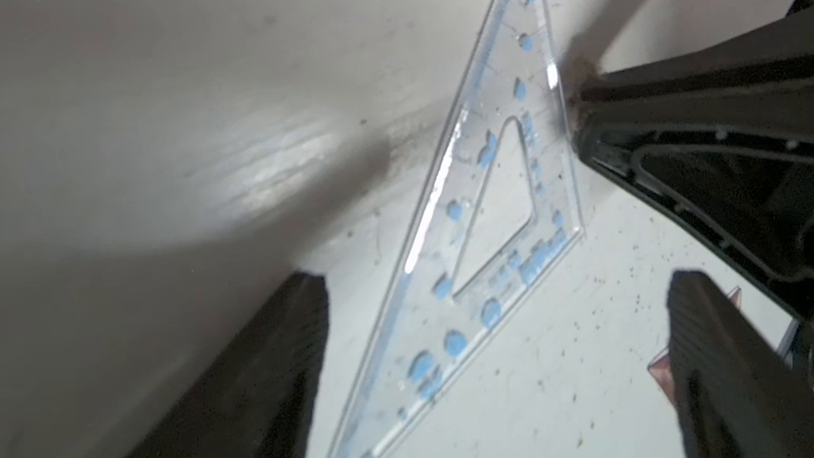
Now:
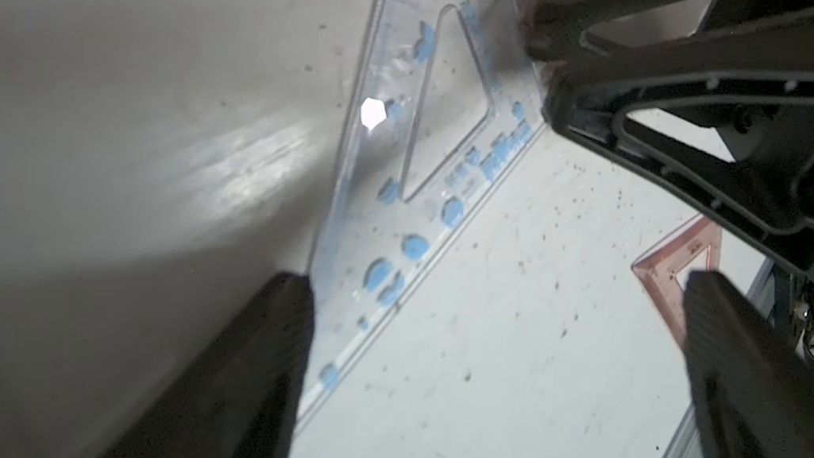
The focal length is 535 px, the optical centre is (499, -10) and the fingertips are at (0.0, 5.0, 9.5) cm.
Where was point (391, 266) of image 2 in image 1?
[433, 360]
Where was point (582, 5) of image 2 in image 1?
[626, 89]
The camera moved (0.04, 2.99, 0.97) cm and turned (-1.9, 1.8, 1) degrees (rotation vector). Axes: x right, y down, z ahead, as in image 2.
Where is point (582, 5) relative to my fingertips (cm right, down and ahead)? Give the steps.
In image 1: (626, 89)
Lens distortion: small, but non-square pixels can throw off triangulation
Depth by eye ≈ 13.1 cm
Right of the camera = (x − centre x) × depth / focal length = (582 − 499) × 13.1 / 535 = 2.0 cm
Down from the camera = (y − centre y) × depth / focal length = (5 − (-10)) × 13.1 / 535 = 0.4 cm
Offset = (right, down, depth) − fingertips = (2.0, 0.4, 13.1) − (0.0, 5.0, 9.5) = (2.0, -4.6, 3.6) cm
Would the fingertips close on that exact spot? no
